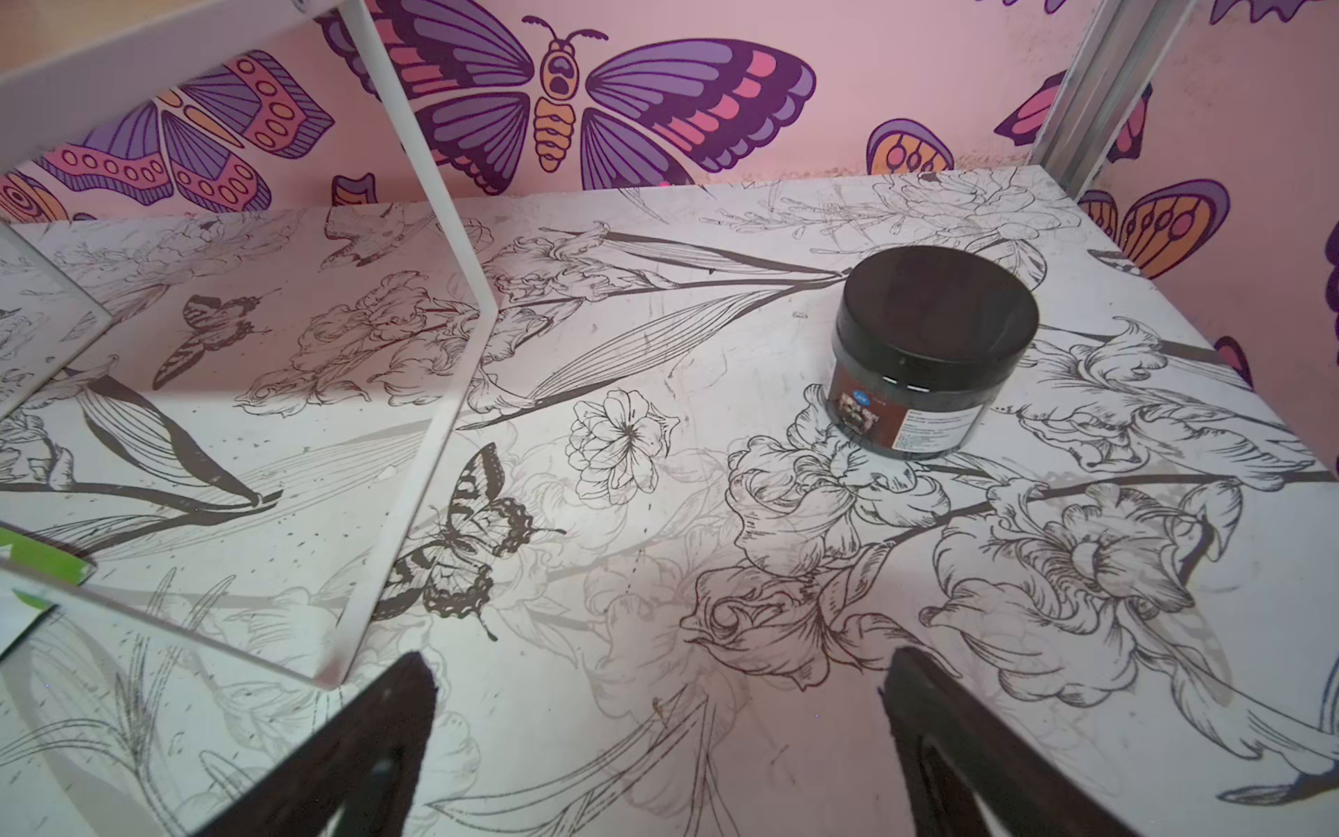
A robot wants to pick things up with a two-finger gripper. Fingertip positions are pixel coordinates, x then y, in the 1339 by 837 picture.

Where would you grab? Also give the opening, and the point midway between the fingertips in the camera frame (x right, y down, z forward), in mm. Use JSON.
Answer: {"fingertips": [[817, 322], [1026, 395]], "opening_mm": 90, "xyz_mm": [116, -24, 213]}

